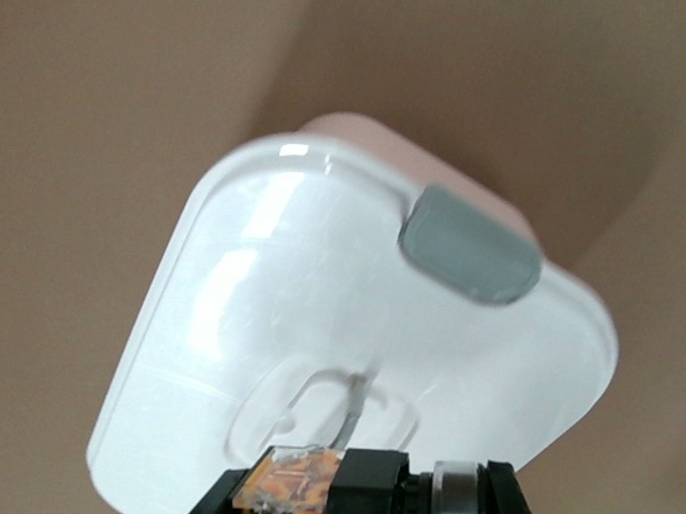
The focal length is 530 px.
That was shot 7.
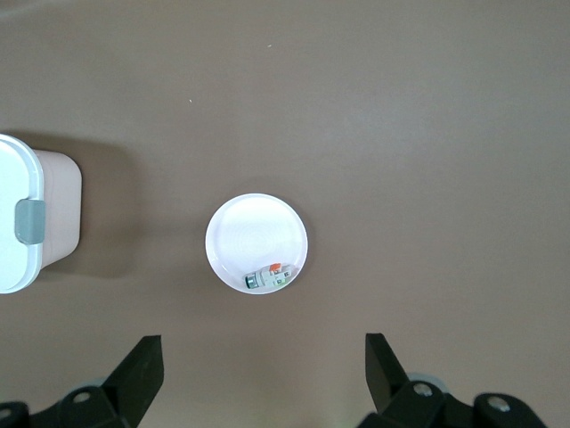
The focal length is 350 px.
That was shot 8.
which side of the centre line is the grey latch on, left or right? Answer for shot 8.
left
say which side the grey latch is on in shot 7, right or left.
right
